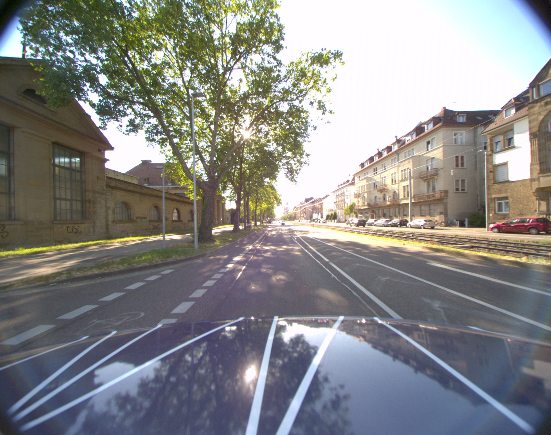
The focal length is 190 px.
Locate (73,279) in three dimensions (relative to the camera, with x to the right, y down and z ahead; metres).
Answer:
(-5.79, 1.70, 5.50)

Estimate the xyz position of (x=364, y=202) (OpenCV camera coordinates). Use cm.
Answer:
(2492, -485, 5516)

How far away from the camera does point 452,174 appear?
29.7 metres

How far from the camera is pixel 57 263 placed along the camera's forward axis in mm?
7692

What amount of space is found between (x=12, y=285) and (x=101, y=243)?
9.39 m

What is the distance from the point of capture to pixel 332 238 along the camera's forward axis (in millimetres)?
17166

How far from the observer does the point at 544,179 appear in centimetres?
1799

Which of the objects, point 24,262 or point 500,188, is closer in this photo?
point 24,262

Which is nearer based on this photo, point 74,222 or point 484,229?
point 74,222

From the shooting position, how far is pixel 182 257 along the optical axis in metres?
8.96

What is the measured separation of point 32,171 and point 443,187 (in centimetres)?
4425

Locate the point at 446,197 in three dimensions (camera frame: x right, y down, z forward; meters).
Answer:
(25.89, -3.42, 29.57)

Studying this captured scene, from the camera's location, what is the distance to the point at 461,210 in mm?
29758

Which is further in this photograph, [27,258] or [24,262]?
[27,258]

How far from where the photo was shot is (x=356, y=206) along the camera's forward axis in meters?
61.1

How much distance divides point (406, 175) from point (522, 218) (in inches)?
854

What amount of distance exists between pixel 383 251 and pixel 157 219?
25.3 m

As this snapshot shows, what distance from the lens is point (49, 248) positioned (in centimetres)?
1147

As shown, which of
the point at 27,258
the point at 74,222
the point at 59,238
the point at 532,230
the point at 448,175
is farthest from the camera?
the point at 448,175

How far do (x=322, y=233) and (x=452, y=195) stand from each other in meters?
23.1

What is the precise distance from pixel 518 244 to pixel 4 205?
29.6m

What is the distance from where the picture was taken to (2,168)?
1079 centimetres

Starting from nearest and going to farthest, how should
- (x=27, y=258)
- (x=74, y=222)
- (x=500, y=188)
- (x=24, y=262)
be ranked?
(x=24, y=262), (x=27, y=258), (x=74, y=222), (x=500, y=188)
